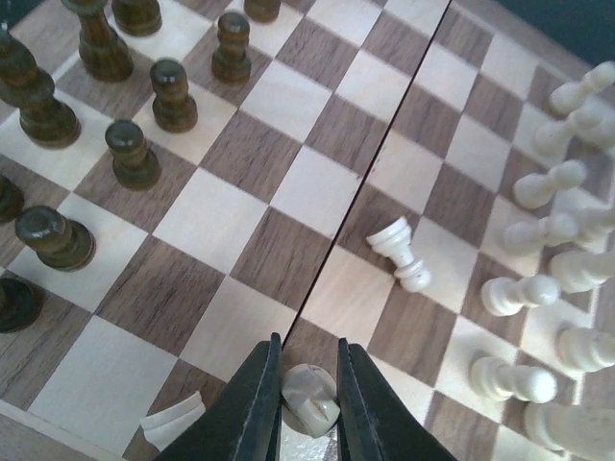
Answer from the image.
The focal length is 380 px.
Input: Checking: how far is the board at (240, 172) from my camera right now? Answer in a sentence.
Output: In this image, the depth of the board at (240, 172) is roughly 5.6 in.
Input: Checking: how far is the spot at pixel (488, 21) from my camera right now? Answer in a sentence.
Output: In this image, the depth of the spot at pixel (488, 21) is roughly 8.1 in.
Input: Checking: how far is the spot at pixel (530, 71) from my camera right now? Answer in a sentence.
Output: In this image, the depth of the spot at pixel (530, 71) is roughly 7.9 in.
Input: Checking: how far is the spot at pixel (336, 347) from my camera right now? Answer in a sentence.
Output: In this image, the depth of the spot at pixel (336, 347) is roughly 5.2 in.
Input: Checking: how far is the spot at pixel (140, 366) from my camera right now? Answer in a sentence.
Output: In this image, the depth of the spot at pixel (140, 366) is roughly 4.6 in.
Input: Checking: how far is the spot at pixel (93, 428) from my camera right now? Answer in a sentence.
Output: In this image, the depth of the spot at pixel (93, 428) is roughly 4.3 in.
